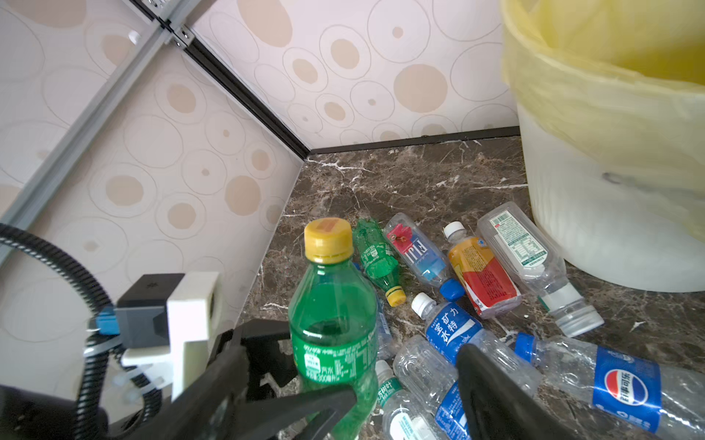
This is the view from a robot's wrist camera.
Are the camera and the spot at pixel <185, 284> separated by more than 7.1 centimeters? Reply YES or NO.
YES.

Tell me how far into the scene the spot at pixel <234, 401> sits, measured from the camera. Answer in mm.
88 millimeters.

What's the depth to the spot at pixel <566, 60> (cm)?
12.8 centimeters.

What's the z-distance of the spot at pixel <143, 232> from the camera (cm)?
52.5 centimeters.

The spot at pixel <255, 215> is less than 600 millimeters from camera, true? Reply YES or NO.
NO.

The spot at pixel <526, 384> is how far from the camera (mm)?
261 millimeters.

